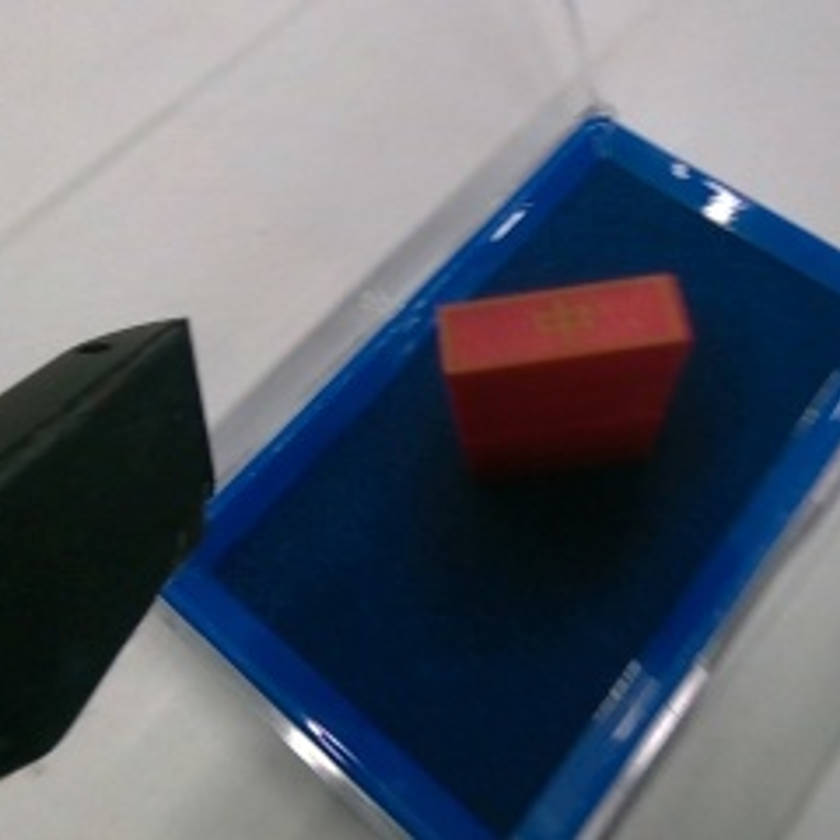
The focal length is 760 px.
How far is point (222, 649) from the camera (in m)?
0.125
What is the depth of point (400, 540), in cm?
13.2
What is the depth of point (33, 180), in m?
0.186
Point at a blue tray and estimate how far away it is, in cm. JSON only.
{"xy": [309, 509], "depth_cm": 13.5}
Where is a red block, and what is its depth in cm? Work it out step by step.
Location: (568, 369)
Opposite edges: (448, 394), (684, 359)
Apparent size = √((684 - 448)² + (394 - 359)²) = 239 px
Actual size ≈ 3.3 cm
Distance = focal length · actual size / apparent size = 760 · 3.3 / 239 = 10.5 cm
